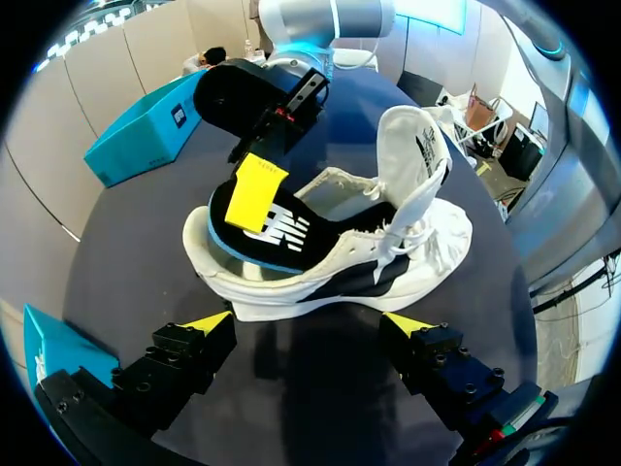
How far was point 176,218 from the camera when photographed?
0.917 ft

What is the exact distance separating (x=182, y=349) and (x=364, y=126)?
45.3 cm

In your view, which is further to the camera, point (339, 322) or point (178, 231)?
point (178, 231)

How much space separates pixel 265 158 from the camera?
11.3 cm

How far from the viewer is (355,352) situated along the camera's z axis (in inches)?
7.00

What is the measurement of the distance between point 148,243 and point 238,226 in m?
0.27

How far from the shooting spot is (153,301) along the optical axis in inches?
8.31

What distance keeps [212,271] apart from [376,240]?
0.11 metres

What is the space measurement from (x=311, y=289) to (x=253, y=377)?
0.12 m

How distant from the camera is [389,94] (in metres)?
0.49

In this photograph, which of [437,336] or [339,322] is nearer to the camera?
[437,336]

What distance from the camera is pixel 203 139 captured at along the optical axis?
0.40m

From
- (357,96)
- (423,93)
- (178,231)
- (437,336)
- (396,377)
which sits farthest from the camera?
(423,93)

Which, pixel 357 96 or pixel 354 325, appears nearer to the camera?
pixel 354 325

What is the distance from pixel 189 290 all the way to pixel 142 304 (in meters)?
0.09

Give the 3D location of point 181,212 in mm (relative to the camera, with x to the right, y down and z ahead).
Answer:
(-205, -42, 286)

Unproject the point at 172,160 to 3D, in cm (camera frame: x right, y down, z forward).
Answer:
(-30.6, -17.3, 36.3)

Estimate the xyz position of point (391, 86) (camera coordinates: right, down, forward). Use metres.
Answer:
(0.294, -0.536, 0.539)

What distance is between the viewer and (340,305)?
0.670ft

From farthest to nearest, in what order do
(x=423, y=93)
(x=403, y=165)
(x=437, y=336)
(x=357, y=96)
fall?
(x=423, y=93)
(x=357, y=96)
(x=403, y=165)
(x=437, y=336)

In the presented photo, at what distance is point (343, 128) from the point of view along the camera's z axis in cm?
37.3

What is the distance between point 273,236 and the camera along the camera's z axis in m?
0.12

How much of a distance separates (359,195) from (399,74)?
2186 mm
